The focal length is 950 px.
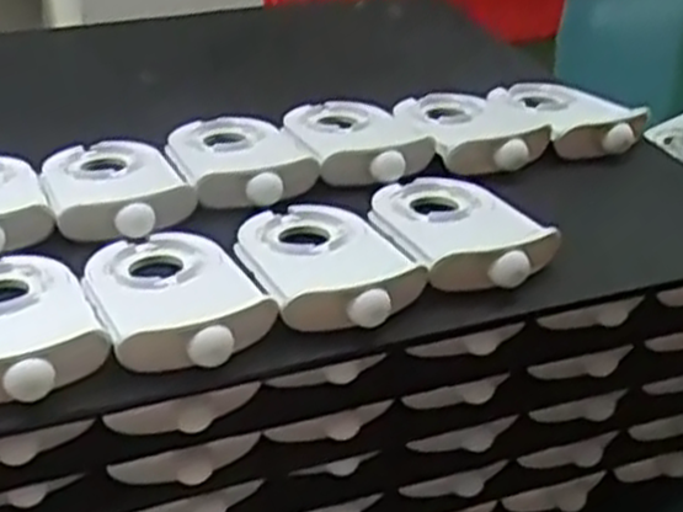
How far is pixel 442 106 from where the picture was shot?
512mm

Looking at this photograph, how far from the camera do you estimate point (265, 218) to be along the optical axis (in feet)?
1.326

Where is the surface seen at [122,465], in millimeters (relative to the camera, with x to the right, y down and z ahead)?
(-81, 78, 348)

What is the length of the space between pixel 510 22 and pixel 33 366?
89.7 cm

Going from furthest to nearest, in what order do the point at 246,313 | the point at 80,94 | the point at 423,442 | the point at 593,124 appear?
the point at 80,94, the point at 593,124, the point at 423,442, the point at 246,313

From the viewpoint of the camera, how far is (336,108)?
49.8 cm

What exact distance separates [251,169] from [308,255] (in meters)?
0.058

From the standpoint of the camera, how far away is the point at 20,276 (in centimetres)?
35.8

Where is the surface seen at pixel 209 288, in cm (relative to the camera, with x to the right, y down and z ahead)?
(-4.9, 1.2, 35.1)

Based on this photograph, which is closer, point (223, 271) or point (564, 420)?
point (223, 271)

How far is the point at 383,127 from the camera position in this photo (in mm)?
478

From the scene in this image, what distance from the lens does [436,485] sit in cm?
42.3

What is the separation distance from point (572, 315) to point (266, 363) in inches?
5.46

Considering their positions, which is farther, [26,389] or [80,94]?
[80,94]

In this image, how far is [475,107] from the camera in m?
0.507

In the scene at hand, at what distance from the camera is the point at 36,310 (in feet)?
1.105

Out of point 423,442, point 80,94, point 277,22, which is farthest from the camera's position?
point 277,22

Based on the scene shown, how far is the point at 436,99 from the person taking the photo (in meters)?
0.518

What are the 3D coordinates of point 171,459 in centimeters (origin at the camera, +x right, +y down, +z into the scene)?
(-6.2, 7.5, 34.4)

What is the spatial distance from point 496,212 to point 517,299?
4.7cm

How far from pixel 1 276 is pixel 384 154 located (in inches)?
6.96

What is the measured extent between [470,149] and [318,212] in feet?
0.294
